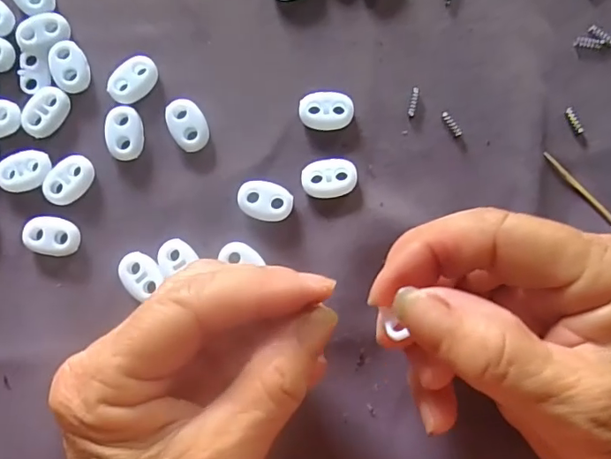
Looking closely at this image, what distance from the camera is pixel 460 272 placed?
15.2 centimetres

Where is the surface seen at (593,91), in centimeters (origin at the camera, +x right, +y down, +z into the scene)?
(12.1, -5.8, 21.5)

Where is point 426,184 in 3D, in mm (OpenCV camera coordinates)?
(50, -19, 214)

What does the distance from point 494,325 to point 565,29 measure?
152mm

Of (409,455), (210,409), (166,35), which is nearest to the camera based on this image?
(210,409)

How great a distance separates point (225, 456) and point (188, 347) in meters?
0.033

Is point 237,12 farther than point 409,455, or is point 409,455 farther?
point 237,12

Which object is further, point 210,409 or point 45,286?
point 45,286

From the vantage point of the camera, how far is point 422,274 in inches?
6.05

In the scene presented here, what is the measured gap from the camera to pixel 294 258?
20.9 cm

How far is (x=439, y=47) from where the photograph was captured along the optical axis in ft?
0.720

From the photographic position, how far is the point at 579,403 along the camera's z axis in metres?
0.130

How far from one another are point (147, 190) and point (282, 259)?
66 mm

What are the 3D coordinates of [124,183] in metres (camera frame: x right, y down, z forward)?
(-0.077, -0.020, 0.219)

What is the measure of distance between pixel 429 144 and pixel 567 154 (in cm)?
5.7

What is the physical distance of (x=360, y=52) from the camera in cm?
22.1

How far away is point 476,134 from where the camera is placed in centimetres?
21.6

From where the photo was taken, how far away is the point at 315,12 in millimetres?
223

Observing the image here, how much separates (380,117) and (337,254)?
0.061 m

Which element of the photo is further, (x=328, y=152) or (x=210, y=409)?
(x=328, y=152)

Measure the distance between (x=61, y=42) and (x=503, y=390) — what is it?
0.214 m

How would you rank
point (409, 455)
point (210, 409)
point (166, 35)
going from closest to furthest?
point (210, 409) < point (409, 455) < point (166, 35)

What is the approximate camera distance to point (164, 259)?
0.688 ft
